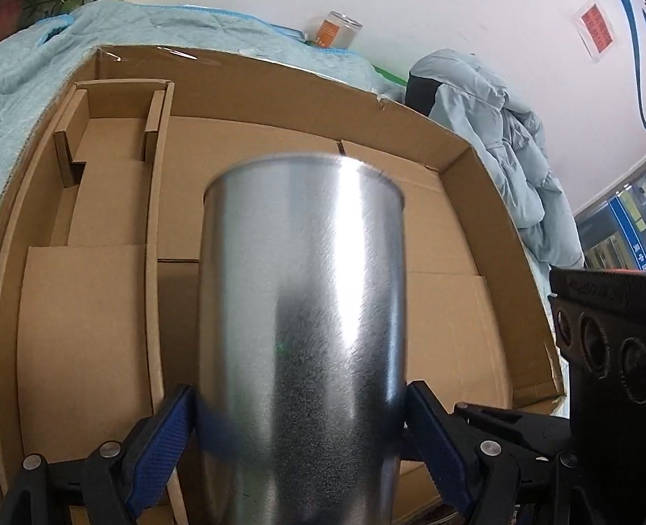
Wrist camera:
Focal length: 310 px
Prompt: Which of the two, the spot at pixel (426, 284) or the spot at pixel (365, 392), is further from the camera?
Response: The farther one is the spot at pixel (426, 284).

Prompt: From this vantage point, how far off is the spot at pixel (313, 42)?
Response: 23.4 inches from the camera.

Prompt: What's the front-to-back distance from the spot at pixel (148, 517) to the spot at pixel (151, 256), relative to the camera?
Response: 1.9 inches.

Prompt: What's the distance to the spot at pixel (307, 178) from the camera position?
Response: 4.0 inches, roughly.

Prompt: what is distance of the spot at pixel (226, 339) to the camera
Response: Roughly 3.6 inches from the viewpoint.

